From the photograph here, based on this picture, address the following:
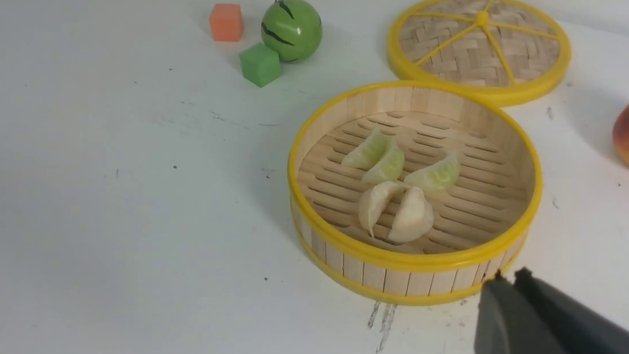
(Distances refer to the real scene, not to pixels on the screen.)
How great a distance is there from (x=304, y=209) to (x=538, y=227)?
0.738ft

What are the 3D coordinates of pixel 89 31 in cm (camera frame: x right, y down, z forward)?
(-32.7, -21.2, 75.8)

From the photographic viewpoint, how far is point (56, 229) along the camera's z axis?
0.512 metres

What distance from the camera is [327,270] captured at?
1.488ft

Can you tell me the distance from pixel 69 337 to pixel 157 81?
348 millimetres

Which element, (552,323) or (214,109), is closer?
(552,323)

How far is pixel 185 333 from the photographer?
430 mm

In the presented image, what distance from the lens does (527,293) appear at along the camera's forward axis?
0.102 m

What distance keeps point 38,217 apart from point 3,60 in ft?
1.050

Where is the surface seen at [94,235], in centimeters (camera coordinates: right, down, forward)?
(-21.5, 5.8, 50.4)

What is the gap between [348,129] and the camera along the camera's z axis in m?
0.543

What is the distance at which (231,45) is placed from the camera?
0.712 meters

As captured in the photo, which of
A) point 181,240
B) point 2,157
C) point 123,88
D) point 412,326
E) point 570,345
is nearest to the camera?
point 570,345

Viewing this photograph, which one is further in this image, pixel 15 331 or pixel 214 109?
pixel 214 109

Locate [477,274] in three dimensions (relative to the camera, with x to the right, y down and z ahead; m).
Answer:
(0.132, 0.079, 0.419)

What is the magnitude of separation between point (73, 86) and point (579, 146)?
23.90 inches

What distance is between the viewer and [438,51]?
630mm

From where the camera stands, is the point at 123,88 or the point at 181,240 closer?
the point at 181,240

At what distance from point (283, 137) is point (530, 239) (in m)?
0.277

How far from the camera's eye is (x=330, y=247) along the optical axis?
424 millimetres

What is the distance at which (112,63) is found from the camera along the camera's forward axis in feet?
2.298

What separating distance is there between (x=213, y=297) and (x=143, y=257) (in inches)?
3.34

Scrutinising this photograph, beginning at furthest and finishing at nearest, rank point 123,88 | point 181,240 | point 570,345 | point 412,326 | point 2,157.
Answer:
point 123,88 → point 2,157 → point 181,240 → point 412,326 → point 570,345
